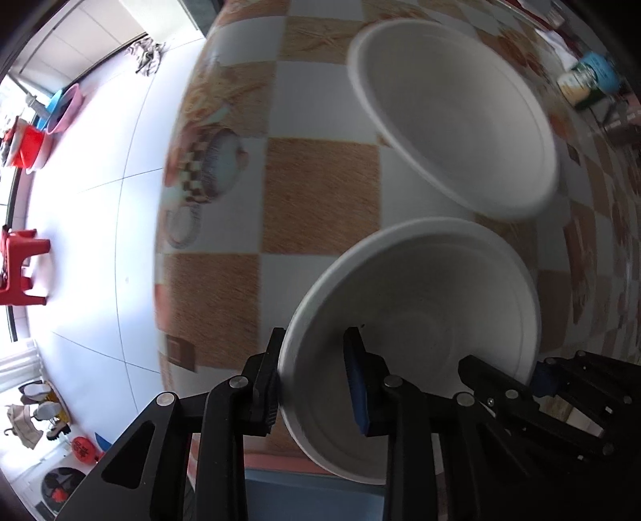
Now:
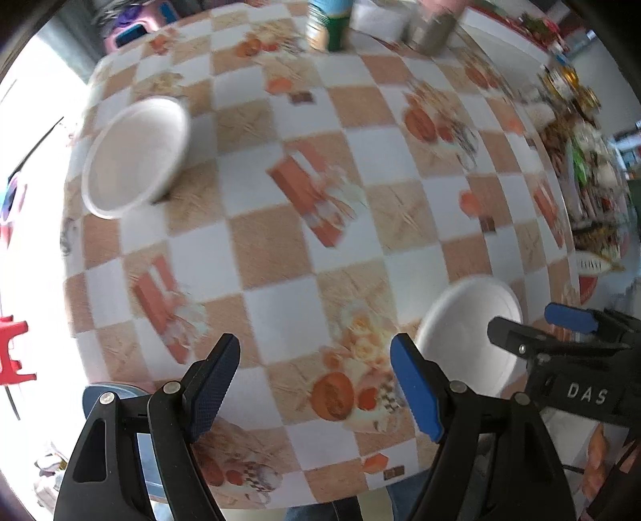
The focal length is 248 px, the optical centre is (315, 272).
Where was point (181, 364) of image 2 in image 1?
hidden
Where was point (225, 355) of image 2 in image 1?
on the gripper
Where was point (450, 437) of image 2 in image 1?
on the gripper
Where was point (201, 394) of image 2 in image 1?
on the gripper
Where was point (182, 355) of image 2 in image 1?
hidden
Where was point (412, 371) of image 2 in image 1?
on the gripper
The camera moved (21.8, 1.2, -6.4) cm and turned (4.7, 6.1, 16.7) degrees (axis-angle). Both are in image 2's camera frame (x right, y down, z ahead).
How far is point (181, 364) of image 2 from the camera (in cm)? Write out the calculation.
In image 1: hidden, so can't triangulate
Depth by eye ≈ 20.0 cm
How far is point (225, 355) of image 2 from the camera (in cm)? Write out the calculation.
In image 1: it moves with the camera, so can't triangulate
Depth by eye ≈ 9.6 cm
